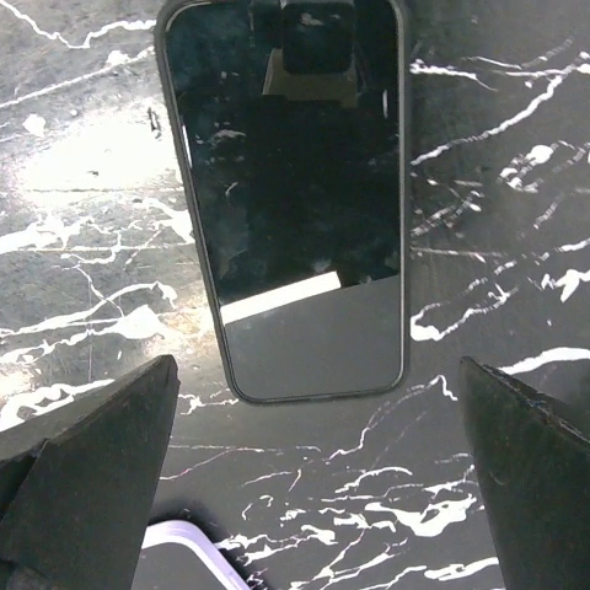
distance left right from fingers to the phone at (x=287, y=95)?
Left: 0.3 inches.
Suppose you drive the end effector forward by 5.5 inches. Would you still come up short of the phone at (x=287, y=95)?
No.
